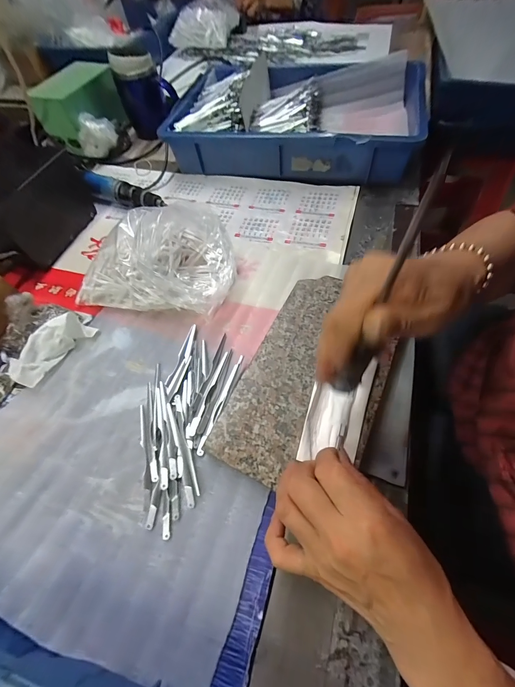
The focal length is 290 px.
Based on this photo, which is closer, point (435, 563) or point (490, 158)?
point (435, 563)

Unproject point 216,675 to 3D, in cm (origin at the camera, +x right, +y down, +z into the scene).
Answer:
(-3.0, 24.6, 20.8)

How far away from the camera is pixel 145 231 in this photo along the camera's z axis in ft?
1.177

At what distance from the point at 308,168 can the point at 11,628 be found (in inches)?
25.28

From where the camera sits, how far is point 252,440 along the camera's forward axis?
262 millimetres

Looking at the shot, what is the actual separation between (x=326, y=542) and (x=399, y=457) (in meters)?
0.123

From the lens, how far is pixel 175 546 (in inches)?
9.85

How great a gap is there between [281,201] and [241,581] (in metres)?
0.516

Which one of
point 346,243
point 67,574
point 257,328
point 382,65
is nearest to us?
point 67,574

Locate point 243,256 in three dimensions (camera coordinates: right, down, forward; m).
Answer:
(-0.021, -0.130, 0.432)

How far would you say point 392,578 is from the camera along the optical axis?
165mm

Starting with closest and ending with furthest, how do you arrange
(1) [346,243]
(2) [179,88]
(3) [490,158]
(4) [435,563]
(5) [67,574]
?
(4) [435,563] → (5) [67,574] → (1) [346,243] → (3) [490,158] → (2) [179,88]

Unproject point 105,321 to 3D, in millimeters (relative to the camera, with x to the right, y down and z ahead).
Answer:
(-204, -30, 388)

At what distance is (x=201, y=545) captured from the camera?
249 mm

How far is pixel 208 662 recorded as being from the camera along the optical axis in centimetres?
21.0

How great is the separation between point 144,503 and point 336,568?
186 millimetres

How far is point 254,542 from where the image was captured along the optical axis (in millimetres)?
247

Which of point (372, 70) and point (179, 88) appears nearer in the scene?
point (372, 70)

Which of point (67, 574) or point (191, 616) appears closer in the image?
point (191, 616)

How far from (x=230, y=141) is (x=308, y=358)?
1.311 feet

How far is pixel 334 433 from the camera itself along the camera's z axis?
0.252 metres

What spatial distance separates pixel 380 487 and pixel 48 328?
1.323 feet

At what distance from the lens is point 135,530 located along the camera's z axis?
10.29 inches
